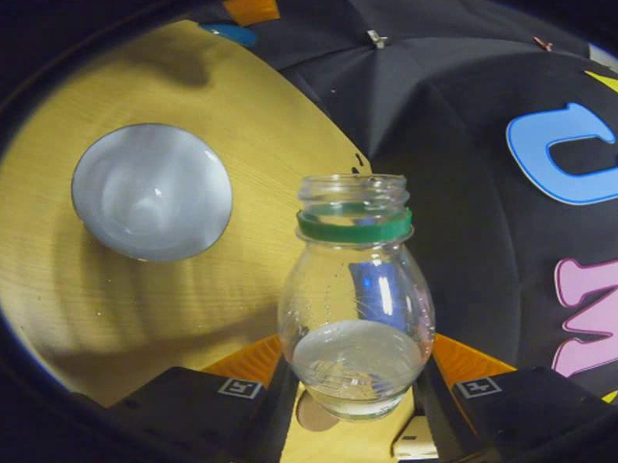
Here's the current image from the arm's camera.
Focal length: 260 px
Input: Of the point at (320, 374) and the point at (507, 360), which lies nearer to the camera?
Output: the point at (320, 374)
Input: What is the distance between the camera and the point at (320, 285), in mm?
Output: 83 millimetres
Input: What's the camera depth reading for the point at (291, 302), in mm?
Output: 91 millimetres
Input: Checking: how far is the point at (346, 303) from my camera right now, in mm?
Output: 80 millimetres
